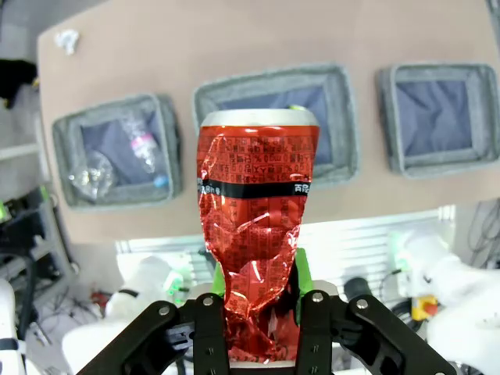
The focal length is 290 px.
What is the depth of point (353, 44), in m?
0.507
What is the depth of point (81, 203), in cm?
60.5
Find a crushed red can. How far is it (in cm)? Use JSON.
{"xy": [255, 152], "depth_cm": 9.7}
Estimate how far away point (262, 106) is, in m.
0.554
